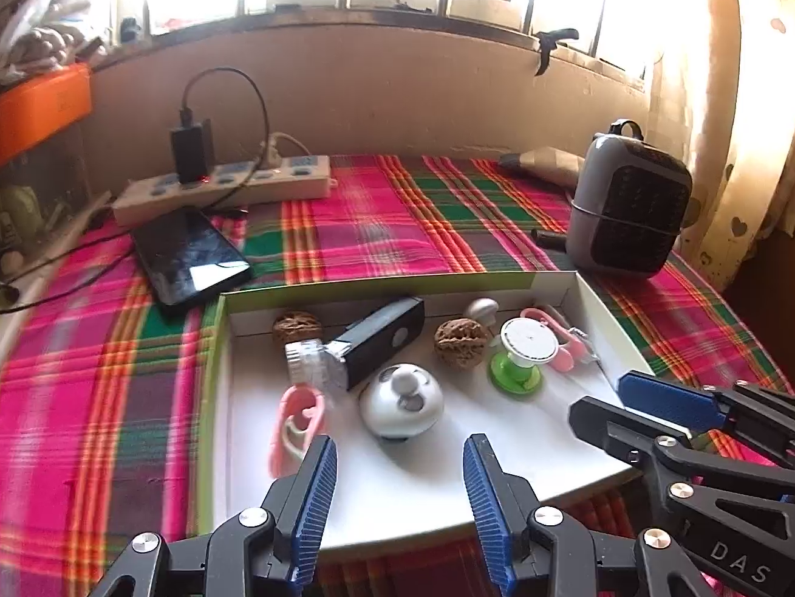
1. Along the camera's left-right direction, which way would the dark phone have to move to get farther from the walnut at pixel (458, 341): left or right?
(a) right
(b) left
(b)
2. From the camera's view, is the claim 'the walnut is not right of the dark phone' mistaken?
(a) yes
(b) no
(a)
